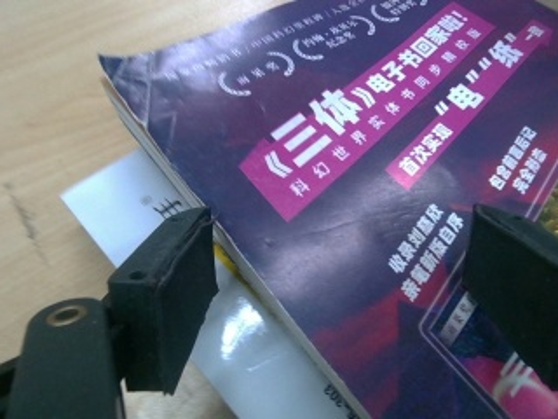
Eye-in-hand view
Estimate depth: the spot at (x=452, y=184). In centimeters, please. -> 11.5 centimeters.
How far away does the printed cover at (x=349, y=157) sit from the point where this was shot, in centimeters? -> 11.9 centimeters.
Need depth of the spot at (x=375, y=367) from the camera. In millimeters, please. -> 87 millimeters.
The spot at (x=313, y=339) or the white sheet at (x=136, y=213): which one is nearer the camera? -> The spot at (x=313, y=339).
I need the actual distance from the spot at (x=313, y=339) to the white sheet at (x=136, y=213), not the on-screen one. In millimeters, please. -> 72 millimeters.
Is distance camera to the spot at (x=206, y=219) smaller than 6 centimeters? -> No.
